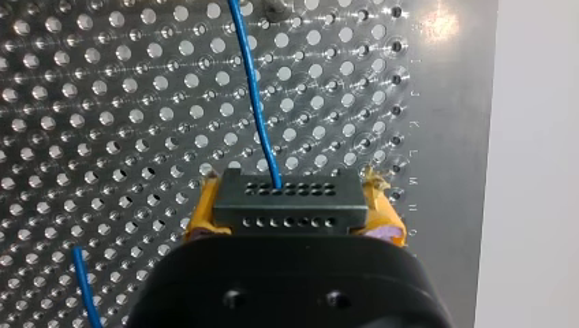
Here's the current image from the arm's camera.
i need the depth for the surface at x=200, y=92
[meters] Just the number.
0.267
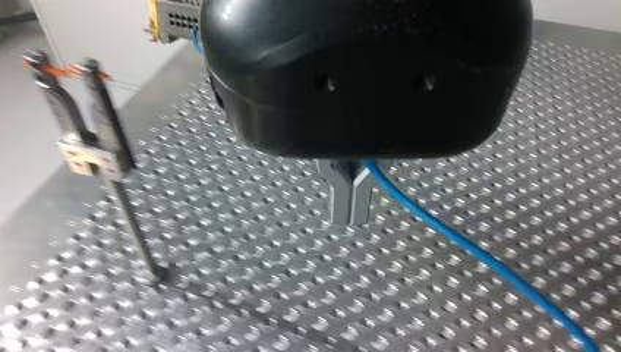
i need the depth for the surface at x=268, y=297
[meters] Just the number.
0.306
